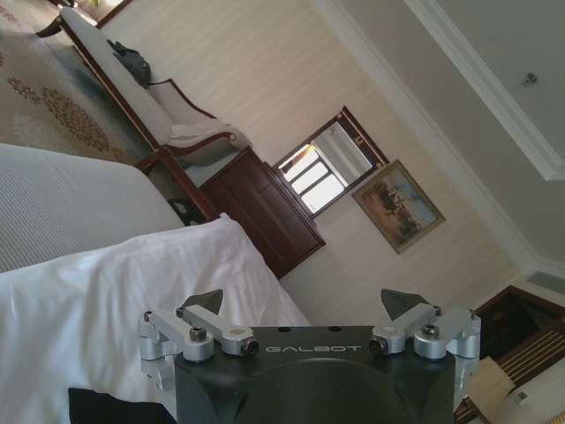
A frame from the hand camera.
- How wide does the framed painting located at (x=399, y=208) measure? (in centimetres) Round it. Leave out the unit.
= 81
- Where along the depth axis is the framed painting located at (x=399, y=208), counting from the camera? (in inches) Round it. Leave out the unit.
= 145
